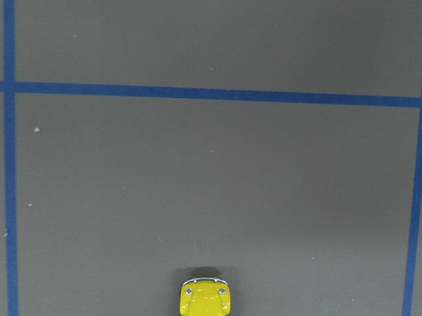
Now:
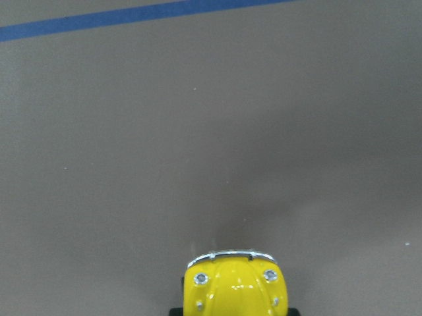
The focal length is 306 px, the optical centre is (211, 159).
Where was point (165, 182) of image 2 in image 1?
[172, 180]
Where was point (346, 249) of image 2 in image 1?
[286, 241]
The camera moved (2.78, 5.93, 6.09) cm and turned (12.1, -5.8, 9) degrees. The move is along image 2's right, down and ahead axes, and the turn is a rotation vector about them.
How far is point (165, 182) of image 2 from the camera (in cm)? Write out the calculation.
In image 1: (172, 180)
Lens distortion: small
Without the rotation = (172, 180) rotated by (-12.1, 5.8, -9) degrees = (211, 250)
Disparity in y = 250 - 182 = 68 px
Pixels from centre = 250 - 159 = 91 px
Depth = (focal length * move down - pixels from centre * move ahead) / disparity = (306 * 5.93 - 91 * 6.09) / 68 = (1814.58 - 554.19) / 68 = 1260.39 / 68 = 18.5 cm
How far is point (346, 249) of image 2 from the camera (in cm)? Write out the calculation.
In image 1: (286, 241)
Lens distortion: small
Without the rotation = (286, 241) rotated by (-12.1, 5.8, -9) degrees = (346, 302)
Disparity in y = 302 - 249 = 53 px
Pixels from centre = 302 - 159 = 143 px
Depth = (focal length * move down - pixels from centre * move ahead) / disparity = (306 * 5.93 - 143 * 6.09) / 53 = (1814.58 - 870.87) / 53 = 943.71 / 53 = 17.8 cm
